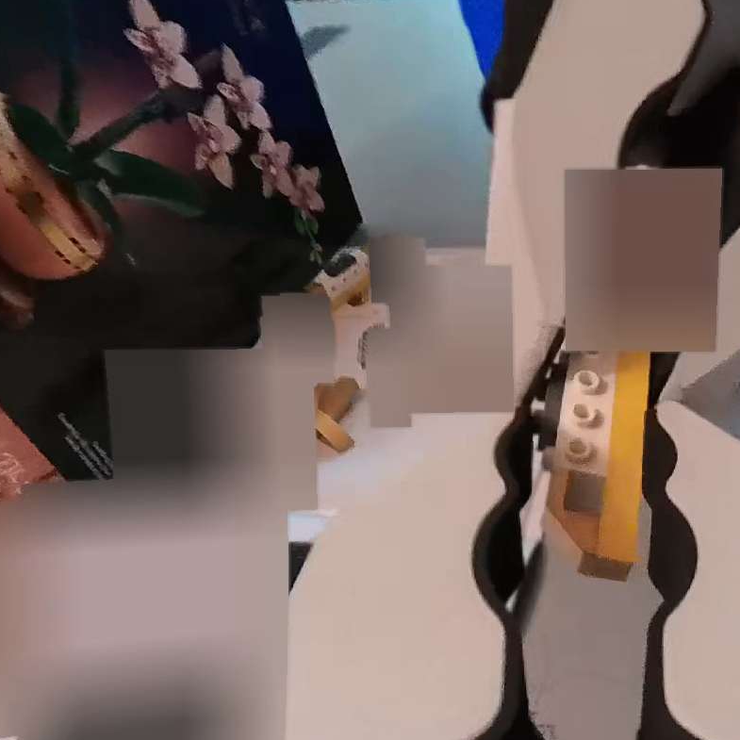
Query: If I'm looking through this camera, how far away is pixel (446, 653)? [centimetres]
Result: 7.7 centimetres
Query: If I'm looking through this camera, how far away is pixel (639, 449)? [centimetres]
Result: 12.7 centimetres
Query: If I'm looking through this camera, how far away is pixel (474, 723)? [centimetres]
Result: 6.8 centimetres
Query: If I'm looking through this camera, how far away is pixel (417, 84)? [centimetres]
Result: 67.1 centimetres
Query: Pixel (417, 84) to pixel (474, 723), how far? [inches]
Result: 25.9 inches
